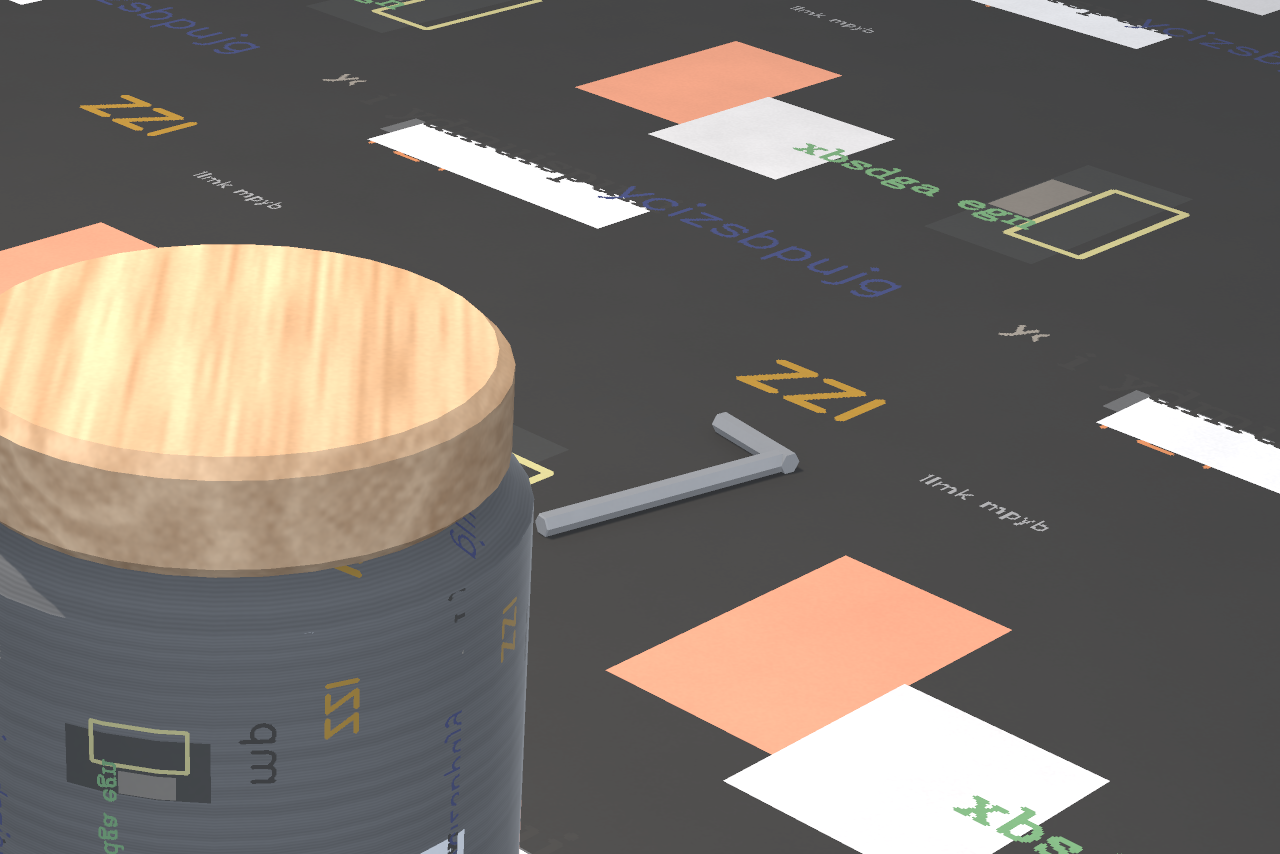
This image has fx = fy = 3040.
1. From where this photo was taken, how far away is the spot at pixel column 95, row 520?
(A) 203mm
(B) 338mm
B
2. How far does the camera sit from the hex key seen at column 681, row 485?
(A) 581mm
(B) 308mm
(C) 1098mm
A
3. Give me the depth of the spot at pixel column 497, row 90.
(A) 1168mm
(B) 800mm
B
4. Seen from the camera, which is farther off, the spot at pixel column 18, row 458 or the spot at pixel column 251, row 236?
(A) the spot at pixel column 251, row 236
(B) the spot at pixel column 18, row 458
A
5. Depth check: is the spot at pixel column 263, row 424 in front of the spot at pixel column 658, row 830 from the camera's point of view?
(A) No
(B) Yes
B
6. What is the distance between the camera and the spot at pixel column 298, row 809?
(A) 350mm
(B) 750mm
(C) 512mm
A
